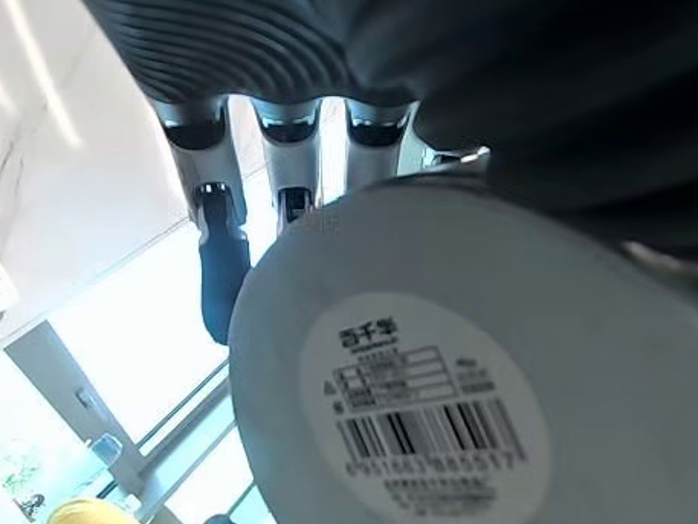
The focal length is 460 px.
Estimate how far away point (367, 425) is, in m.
0.088
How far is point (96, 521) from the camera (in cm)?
71.8
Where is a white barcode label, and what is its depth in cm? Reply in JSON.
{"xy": [423, 399], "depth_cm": 8.2}
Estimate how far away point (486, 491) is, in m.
0.079
